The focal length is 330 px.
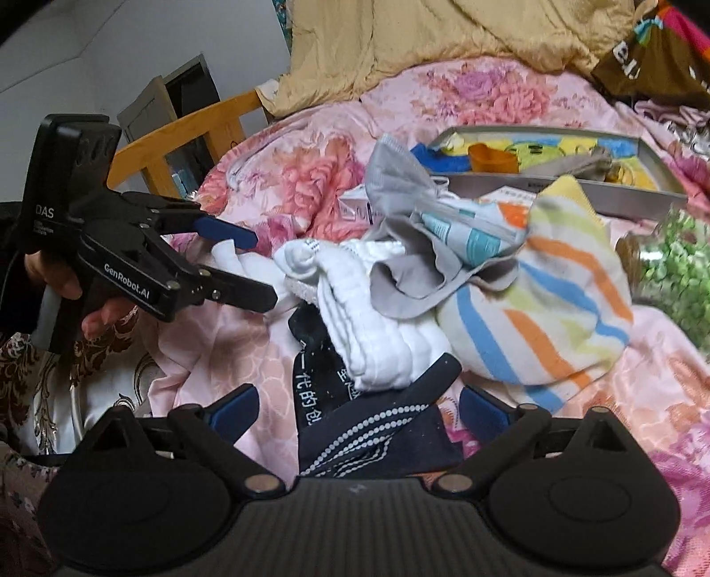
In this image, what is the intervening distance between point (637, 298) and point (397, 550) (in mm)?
248

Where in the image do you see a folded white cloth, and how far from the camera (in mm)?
(377, 337), 147 mm

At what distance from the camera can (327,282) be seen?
17.9 centimetres

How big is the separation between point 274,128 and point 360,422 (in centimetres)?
55.0

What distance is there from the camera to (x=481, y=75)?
60.1cm

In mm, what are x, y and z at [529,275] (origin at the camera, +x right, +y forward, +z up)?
(103, 180, 20)

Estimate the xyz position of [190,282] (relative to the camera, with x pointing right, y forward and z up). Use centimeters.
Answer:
(-8.5, 15.0, 1.3)

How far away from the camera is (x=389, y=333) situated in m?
0.149

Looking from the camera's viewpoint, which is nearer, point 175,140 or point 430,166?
point 430,166

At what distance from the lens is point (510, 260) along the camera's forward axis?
0.600 ft

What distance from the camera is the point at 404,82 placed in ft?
2.210

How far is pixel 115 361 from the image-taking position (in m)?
0.252

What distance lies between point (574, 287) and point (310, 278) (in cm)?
15.9

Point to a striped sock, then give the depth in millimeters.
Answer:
(555, 302), 166 millimeters

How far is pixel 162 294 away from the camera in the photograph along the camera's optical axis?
133 mm

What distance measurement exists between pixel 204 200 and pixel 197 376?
0.236 meters

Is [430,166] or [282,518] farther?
[430,166]

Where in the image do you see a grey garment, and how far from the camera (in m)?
(400, 187), 0.235 m

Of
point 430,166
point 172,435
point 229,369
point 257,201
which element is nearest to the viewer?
point 172,435

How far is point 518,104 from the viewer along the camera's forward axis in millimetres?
549

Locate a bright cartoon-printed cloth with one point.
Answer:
(555, 149)
